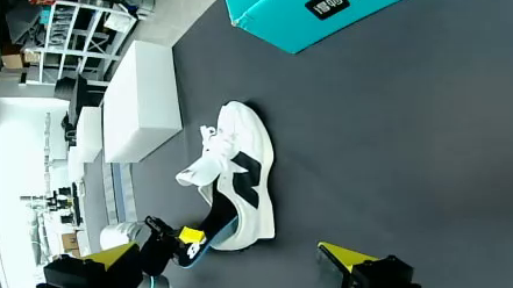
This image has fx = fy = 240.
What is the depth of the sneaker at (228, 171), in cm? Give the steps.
Physical size ≈ 23.8 cm
Opposite edges: (209, 127), (259, 238)
Apparent size = √((259 − 209)² + (238 − 127)²) = 122 px
Distance = focal length × physical size / apparent size = 240 × 23.8 / 122 = 46.8 cm
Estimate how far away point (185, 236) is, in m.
0.41
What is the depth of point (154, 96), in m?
0.66
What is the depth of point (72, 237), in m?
3.58
